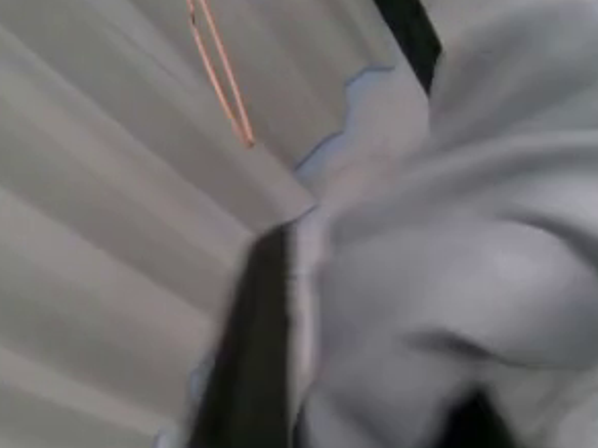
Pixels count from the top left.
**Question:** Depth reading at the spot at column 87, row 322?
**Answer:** 1.25 m

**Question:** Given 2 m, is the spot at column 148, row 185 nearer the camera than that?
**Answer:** yes

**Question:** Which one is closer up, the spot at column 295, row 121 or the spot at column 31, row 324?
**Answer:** the spot at column 31, row 324

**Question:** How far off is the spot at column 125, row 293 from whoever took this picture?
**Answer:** 1.29 m

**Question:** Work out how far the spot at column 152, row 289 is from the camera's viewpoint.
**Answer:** 1.31 m

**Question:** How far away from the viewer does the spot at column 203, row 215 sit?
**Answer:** 1.37 m

